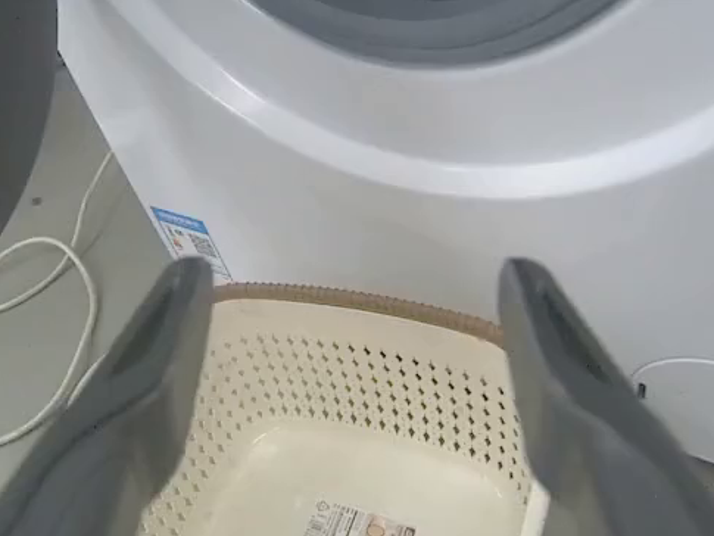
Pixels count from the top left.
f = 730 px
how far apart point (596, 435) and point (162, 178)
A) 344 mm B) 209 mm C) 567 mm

C

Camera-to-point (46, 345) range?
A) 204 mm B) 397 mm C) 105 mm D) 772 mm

D

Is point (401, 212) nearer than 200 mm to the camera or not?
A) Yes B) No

B

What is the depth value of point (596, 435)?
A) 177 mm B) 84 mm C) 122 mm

B

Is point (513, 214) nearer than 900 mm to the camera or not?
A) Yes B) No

A

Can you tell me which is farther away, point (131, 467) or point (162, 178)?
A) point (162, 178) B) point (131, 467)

A

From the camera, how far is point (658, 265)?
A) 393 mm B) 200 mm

A

